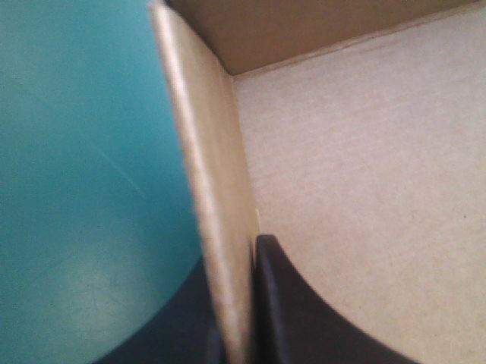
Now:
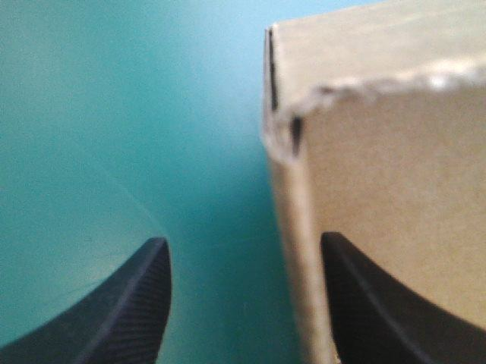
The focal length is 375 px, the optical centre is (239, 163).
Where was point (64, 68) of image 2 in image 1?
[56, 57]
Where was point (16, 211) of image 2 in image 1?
[16, 176]
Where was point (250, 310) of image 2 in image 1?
hidden
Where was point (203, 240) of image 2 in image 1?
[173, 195]
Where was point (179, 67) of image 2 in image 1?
[151, 55]
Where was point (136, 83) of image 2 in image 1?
[116, 69]
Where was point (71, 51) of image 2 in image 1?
[62, 44]
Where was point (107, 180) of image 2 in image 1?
[93, 149]
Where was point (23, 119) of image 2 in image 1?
[21, 99]
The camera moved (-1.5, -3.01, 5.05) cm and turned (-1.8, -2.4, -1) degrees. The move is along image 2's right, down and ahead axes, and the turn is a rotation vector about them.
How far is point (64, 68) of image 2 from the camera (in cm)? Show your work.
In image 1: (56, 57)
Lens distortion: small
Corrected for the turn = (56, 57) rotated by (1.8, 2.4, 1) degrees = (75, 43)
Shift in y = 43 - 68 = -25 px
Pixels from centre = 43 - 163 = -120 px
Depth = (focal length × move down - pixels from centre × move ahead) / shift = (375 × (-3.01) - (-120) × 5.05) / (-25) = (-1128.75 - (-606)) / (-25) = -522.75 / (-25) = 20.9 cm
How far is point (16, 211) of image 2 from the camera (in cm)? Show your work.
In image 1: (16, 176)
Lens distortion: small
Corrected for the turn = (16, 176) rotated by (1.8, 2.4, 1) degrees = (37, 160)
Shift in y = 160 - 211 = -51 px
Pixels from centre = 160 - 163 = -3 px
Depth = (focal length × move down - pixels from centre × move ahead) / shift = (375 × (-3.01) - (-3) × 5.05) / (-51) = (-1128.75 - (-15.15)) / (-51) = -1113.6 / (-51) = 21.8 cm
